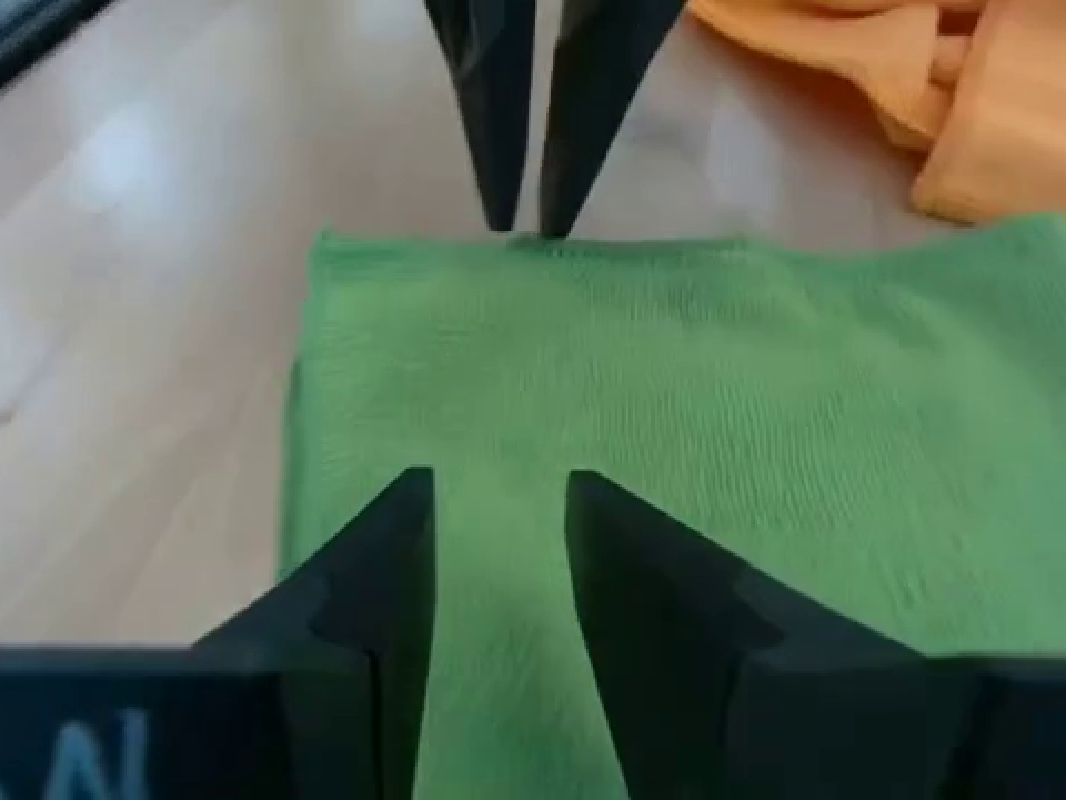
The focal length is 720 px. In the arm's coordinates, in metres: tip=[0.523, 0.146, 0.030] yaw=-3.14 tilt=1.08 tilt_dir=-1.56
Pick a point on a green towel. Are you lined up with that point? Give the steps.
Green towel: pixel (865, 407)
Spot straight below the gripper: (494, 600)
Offset right in the image ≈ 0.084 m
Offset up in the image ≈ 0.045 m
Image right, in the arm's axes = (cos(yaw), sin(yaw)) = (cos(-3.14), sin(-3.14)) = (-1.000, -0.002)
Image up, in the arm's axes = (-sin(yaw), cos(yaw)) = (0.002, -1.000)
Move = offset right × image right + offset up × image up = 0.084 × (-1.000, -0.002) + 0.045 × (0.002, -1.000) = (-0.084, -0.045) m
New position = tip + move = (0.523, 0.146) + (-0.084, -0.045) = (0.439, 0.101) m
Distance to move = √((-0.084)² + (-0.045)²) = 0.095 m
Lined up (within 0.02 m)? 0.095 ≥ 0.02, so no
